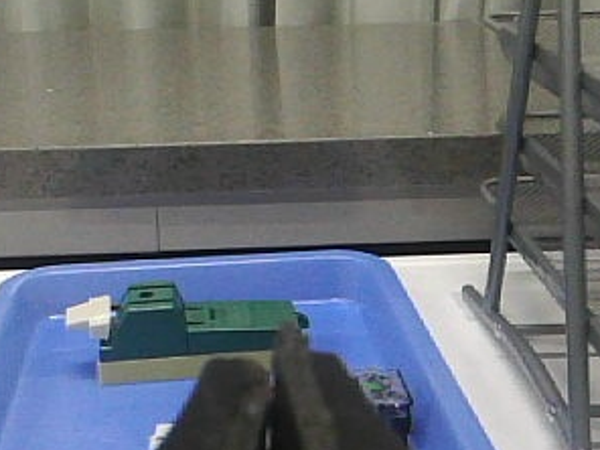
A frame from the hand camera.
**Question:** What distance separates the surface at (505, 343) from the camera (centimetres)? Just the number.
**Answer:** 60.5

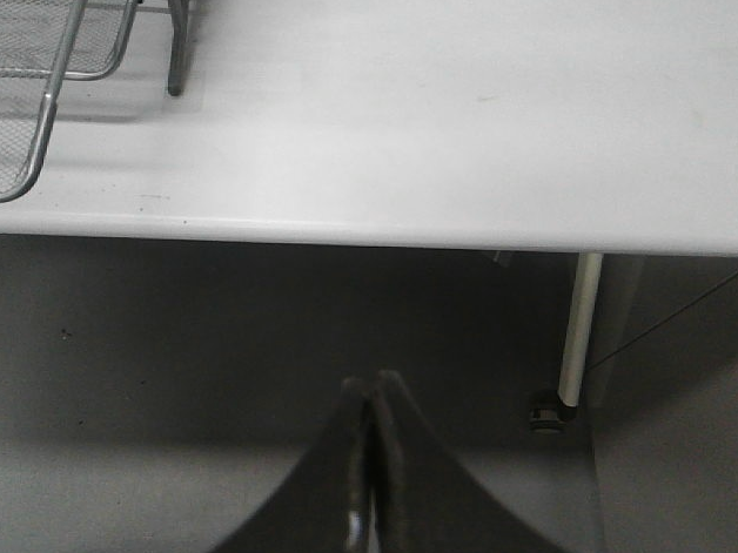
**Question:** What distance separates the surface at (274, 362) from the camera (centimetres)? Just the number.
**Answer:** 113.5

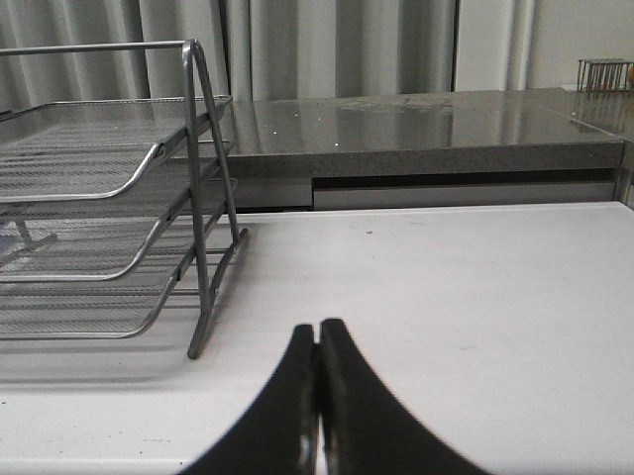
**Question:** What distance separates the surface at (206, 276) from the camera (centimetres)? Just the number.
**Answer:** 47.7

